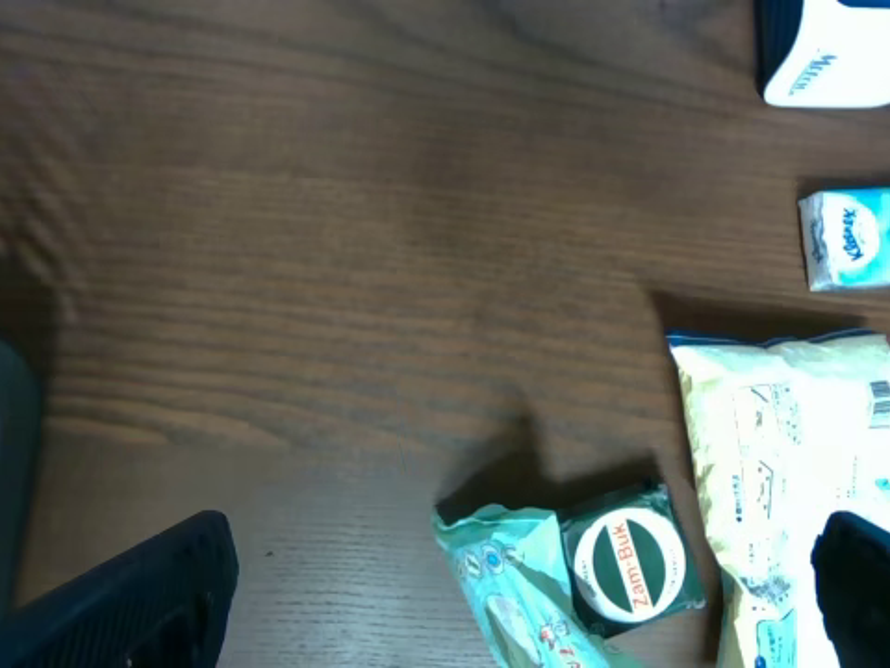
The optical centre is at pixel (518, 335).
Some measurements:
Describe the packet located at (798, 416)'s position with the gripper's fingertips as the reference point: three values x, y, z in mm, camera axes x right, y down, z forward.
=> 129, 4, 180
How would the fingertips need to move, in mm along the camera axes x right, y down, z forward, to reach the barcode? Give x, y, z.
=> 178, -7, 199
